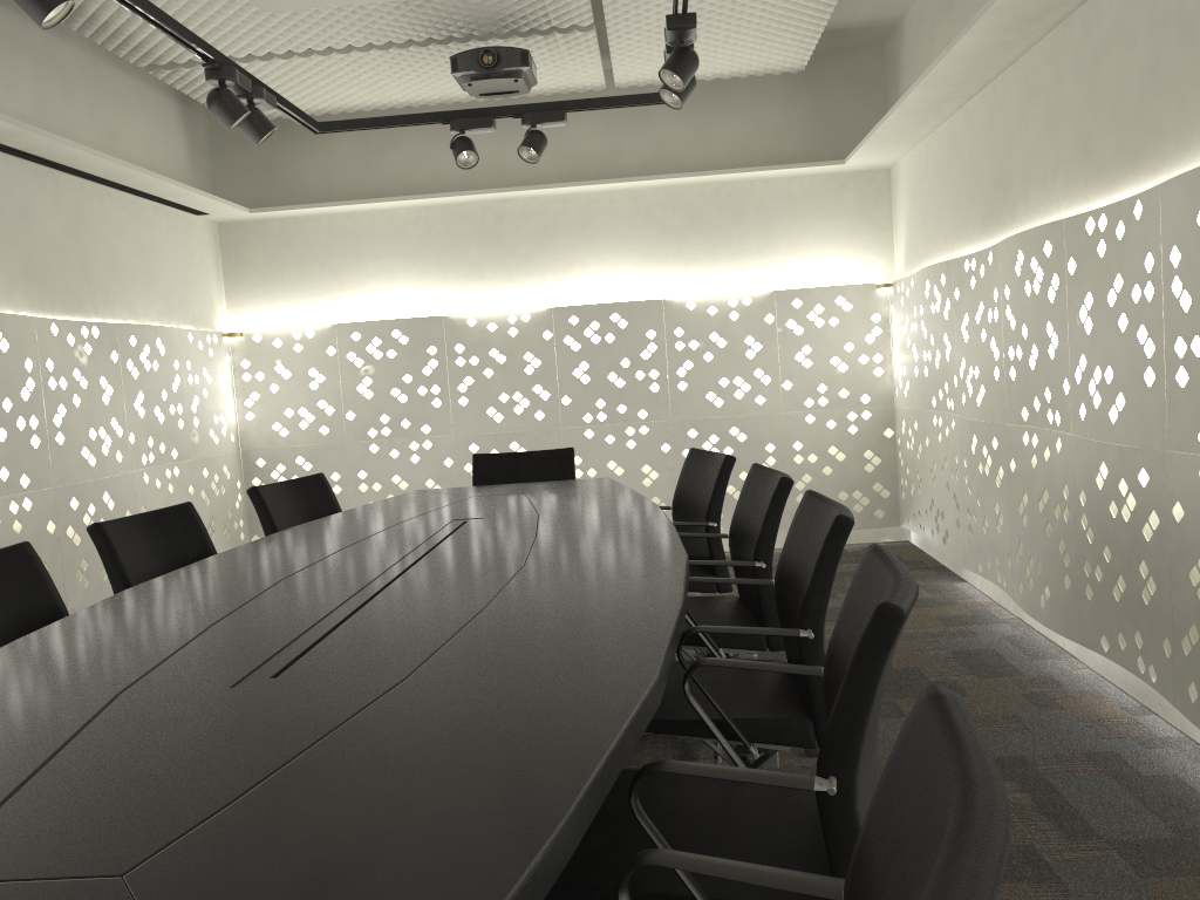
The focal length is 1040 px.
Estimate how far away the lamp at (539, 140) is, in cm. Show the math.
Opposite edges: (536, 112), (536, 163)
True size ≈ 20.0 cm
Size in pixels = 163 − 112 = 51 px
Depth = focal length × true size / size in pixels = 1040 × 20.0 / 51 = 407.8 cm
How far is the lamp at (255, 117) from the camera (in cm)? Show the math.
Opposite edges: (248, 92), (262, 142)
True size ≈ 17.3 cm
Size in pixels = √((262 − 248)² + (142 − 92)²) = 52 px
Depth = focal length × true size / size in pixels = 1040 × 17.3 / 52 = 346.0 cm
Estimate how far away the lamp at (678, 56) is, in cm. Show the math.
Opposite edges: (686, 11), (675, 91)
True size ≈ 24.2 cm
Size in pixels = √((686 − 675)² + (91 − 11)²) = 81 px
Depth = focal length × true size / size in pixels = 1040 × 24.2 / 81 = 310.7 cm
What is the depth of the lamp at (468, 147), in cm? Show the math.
Opposite edges: (471, 117), (471, 169)
True size ≈ 20.3 cm
Size in pixels = 169 − 117 = 52 px
Depth = focal length × true size / size in pixels = 1040 × 20.3 / 52 = 406.0 cm
